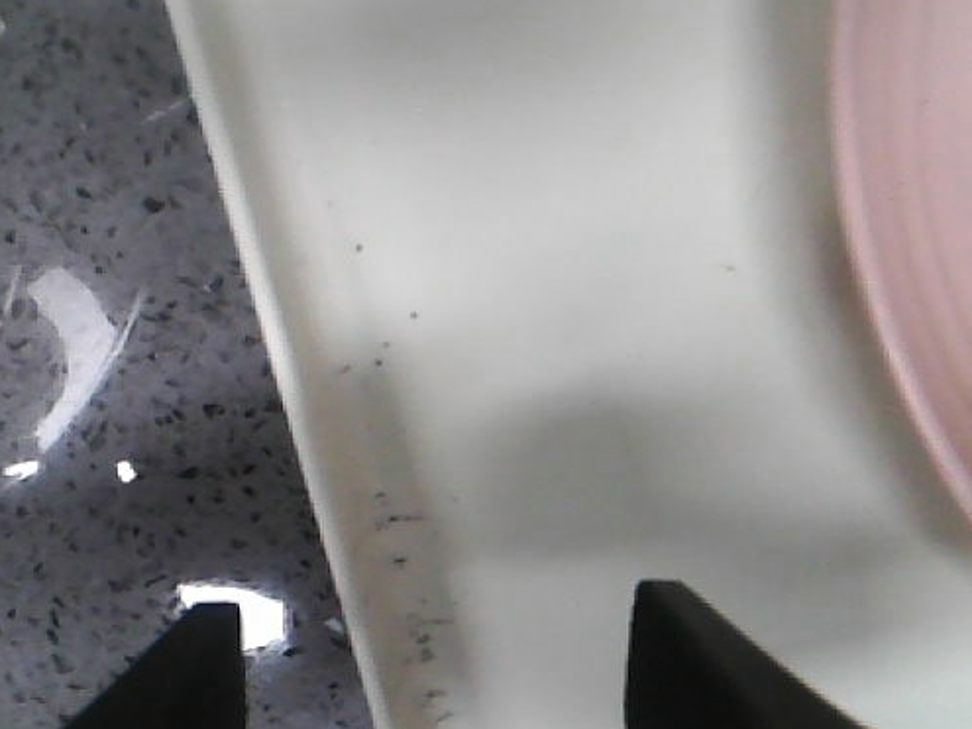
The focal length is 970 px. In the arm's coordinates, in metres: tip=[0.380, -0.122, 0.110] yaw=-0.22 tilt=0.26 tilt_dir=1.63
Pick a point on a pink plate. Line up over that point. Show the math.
Pink plate: at (957, 73)
Where the gripper would land: (443, 567)
Gap right in the picture ≈ 0.077 m
Gap up in the picture ≈ 0.078 m
Picture right, in the arm's axes = (cos(yaw), sin(yaw)) = (cos(-0.22), sin(-0.22)) = (0.976, -0.218)
Picture up, in the arm's axes = (-sin(yaw), cos(yaw)) = (0.218, 0.976)
Move = gap right * picture right + gap up * picture up = 0.077 * (0.976, -0.218) + 0.078 * (0.218, 0.976) = (0.092, 0.059) m
New position = tip + move = (0.380, -0.122) + (0.092, 0.059) = (0.472, -0.063) m
Length of the move = sqrt(0.092^2 + 0.059^2) = 0.109 m
Lined up before moving (within 0.02 m)? 0.109 >= 0.02, so no
